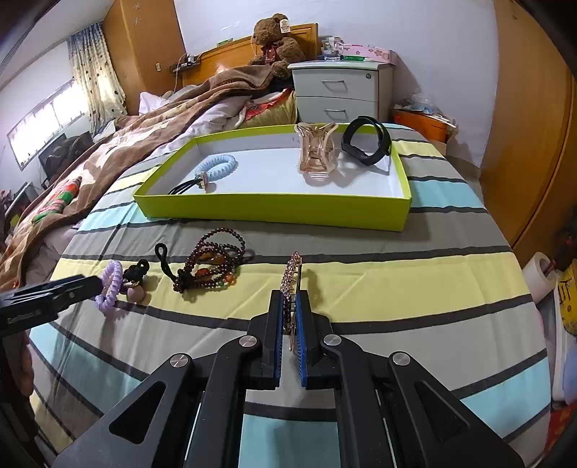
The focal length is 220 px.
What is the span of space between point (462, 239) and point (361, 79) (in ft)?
2.76

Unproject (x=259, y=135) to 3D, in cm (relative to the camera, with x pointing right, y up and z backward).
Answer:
(-3.8, 14.6, -27.8)

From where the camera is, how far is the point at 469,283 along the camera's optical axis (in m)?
0.12

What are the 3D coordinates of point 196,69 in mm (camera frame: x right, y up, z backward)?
(-822, 1568, -1432)

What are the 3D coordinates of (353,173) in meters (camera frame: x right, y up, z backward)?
(0.071, 0.073, -0.221)

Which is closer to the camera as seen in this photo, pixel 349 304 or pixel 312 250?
pixel 349 304

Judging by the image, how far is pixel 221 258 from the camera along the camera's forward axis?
0.17 metres

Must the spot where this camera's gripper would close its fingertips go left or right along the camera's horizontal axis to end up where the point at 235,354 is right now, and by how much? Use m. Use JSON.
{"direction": "left", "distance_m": 0.019}

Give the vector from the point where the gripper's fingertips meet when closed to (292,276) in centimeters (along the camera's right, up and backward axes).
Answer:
(0.2, 1.5, -0.5)

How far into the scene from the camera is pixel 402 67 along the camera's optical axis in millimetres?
808

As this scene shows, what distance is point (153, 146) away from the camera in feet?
2.01

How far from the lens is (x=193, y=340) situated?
0.13 metres

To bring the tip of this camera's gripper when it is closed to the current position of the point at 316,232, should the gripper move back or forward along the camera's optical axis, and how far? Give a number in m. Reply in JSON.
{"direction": "forward", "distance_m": 0.046}

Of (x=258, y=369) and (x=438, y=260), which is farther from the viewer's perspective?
(x=438, y=260)

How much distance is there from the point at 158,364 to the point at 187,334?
33 millimetres

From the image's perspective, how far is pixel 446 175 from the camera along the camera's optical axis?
8.02 inches

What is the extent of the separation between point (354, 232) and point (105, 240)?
293 mm

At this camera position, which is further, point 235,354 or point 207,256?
point 207,256

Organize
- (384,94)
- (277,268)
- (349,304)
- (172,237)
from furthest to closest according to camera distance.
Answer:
1. (384,94)
2. (172,237)
3. (277,268)
4. (349,304)

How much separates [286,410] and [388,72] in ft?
4.05

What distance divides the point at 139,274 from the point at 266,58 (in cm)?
125.5

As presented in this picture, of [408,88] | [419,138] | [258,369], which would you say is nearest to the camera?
[258,369]

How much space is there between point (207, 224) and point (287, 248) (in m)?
0.09

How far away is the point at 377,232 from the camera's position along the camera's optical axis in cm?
16.6

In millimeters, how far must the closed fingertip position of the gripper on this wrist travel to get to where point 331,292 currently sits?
29

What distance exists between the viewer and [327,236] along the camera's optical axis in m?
0.17

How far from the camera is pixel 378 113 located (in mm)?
767
